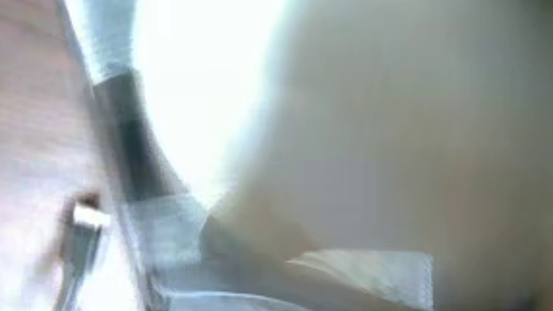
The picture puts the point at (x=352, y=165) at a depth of 21.4 centimeters.
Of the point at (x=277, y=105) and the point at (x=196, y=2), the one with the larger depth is the point at (x=277, y=105).
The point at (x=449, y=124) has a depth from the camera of 20.5 centimeters.
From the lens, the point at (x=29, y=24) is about 14.8 centimeters away.
